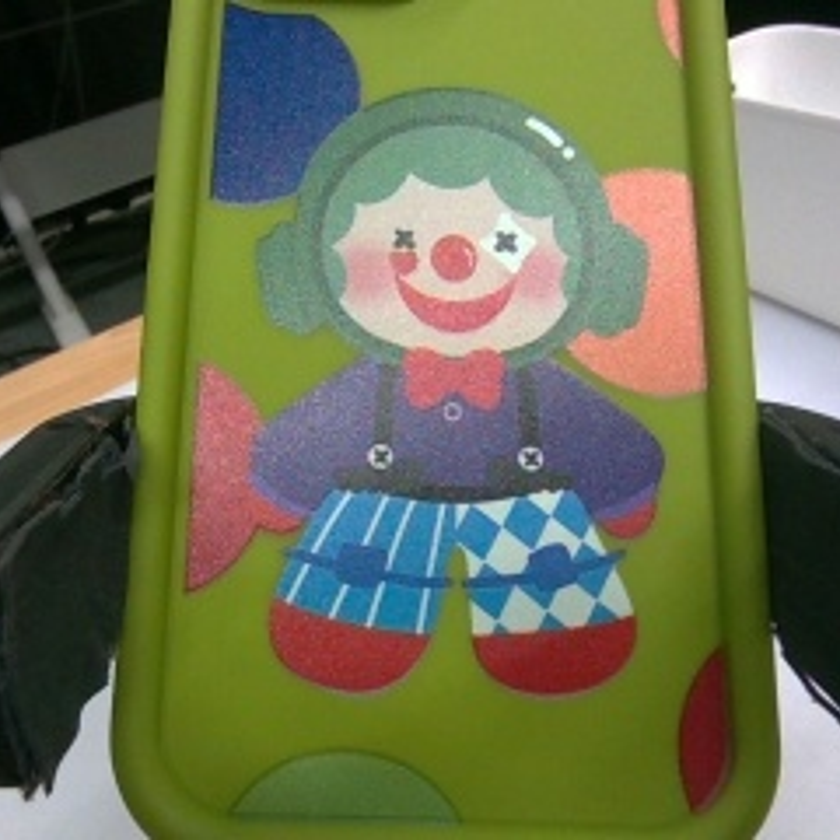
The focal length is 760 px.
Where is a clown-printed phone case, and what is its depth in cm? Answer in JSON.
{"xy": [446, 638], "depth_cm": 8.0}
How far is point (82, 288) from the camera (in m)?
1.881
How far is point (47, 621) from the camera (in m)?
0.066
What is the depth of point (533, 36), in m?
0.093
